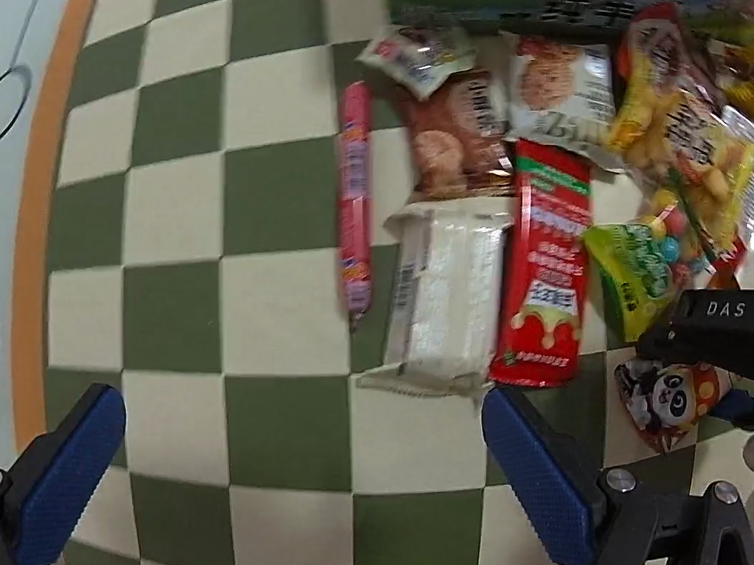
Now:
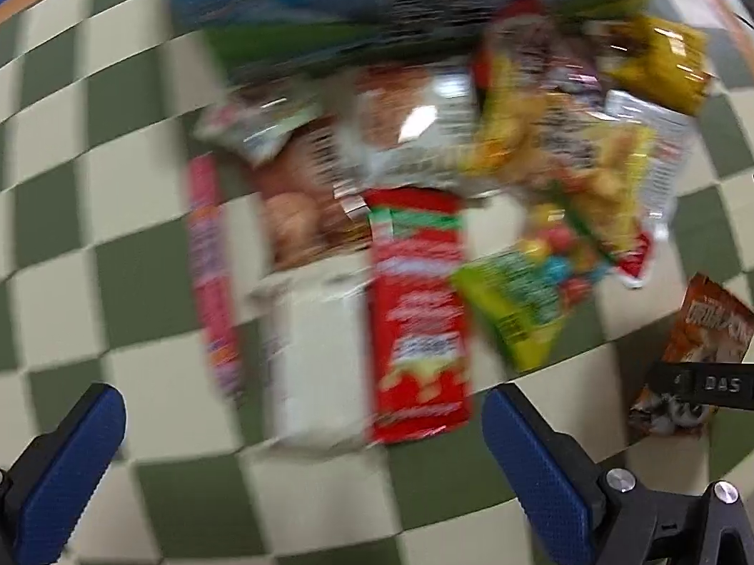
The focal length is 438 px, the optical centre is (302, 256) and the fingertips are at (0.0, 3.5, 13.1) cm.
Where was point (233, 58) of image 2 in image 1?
out of view
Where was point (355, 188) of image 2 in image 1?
[504, 138]
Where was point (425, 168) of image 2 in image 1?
[565, 134]
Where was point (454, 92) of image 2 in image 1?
[596, 73]
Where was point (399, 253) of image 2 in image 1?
[538, 204]
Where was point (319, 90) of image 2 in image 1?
[475, 46]
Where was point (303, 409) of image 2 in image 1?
[430, 337]
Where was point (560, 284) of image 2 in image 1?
[671, 264]
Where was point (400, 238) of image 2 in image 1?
[540, 190]
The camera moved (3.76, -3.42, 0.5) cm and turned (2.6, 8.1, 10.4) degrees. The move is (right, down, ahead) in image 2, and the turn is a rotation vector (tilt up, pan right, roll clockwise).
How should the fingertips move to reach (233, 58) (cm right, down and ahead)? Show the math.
Same point in image 1: out of view, so can't triangulate
Depth ≈ 19.9 cm
Right of the camera ≈ -3.4 cm
Down from the camera ≈ -9.8 cm
From the fingertips = (right, down, depth) - fingertips = (-3.4, -9.8, 19.9) - (0.0, 3.5, 13.1) = (-3.4, -13.3, 6.8) cm
If I closed now, would that point be between the fingertips? no
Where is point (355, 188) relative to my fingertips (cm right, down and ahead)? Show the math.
Same point in image 1: (504, 138)
Lens distortion: too large to triangulate
Depth ≈ 22.1 cm
Right of the camera = (x - centre x) × depth / focal length = (355 - 302) × 22.1 / 438 = 2.7 cm
Down from the camera = (y - centre y) × depth / focal length = (188 - 256) × 22.1 / 438 = -3.4 cm
From the fingertips = (right, down, depth) - fingertips = (2.7, -3.4, 22.1) - (0.0, 3.5, 13.1) = (2.7, -6.9, 9.0) cm
If I closed now, would that point be between the fingertips? no
